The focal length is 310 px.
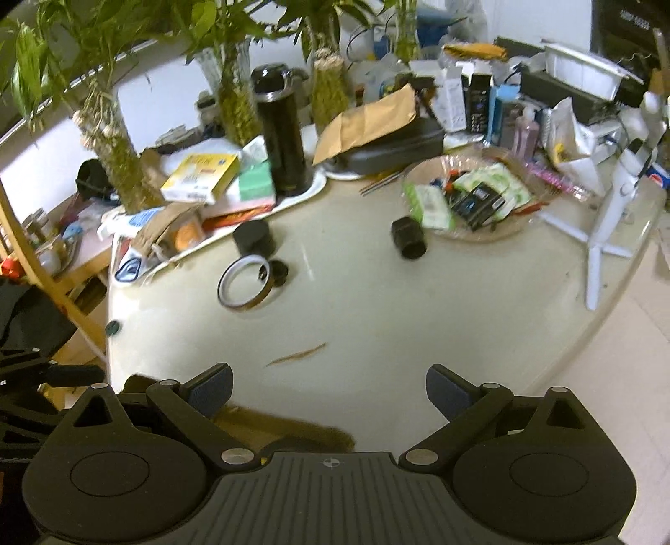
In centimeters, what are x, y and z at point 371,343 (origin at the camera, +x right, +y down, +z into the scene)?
(4.6, 5.8, 35.1)

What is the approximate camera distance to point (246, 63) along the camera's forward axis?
45.4cm

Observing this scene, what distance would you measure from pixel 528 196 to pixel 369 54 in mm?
951

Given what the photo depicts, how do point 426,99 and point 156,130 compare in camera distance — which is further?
point 156,130

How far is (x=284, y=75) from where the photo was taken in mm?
381

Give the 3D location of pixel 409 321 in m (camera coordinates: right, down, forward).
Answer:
(0.093, 0.035, 0.363)

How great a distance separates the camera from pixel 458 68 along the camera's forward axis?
52.2 cm

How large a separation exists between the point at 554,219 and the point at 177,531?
1.912 ft

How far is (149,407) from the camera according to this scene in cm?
7.3

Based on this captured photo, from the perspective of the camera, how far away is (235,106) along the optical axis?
0.507m

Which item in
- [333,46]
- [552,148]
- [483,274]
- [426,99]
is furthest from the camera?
[426,99]

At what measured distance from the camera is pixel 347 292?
15.82 inches

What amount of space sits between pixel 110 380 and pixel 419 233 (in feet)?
1.567

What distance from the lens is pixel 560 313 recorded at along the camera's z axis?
333 mm

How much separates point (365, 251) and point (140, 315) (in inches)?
14.04

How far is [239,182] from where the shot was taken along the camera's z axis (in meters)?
0.494

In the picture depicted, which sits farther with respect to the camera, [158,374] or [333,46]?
[333,46]

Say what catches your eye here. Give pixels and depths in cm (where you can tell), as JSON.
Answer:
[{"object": "black cylinder", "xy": [409, 237], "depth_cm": 39.9}, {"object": "wooden chair", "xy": [51, 288]}, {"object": "tape ring", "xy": [247, 283]}, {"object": "upright black jar", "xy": [253, 239], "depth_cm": 43.1}]
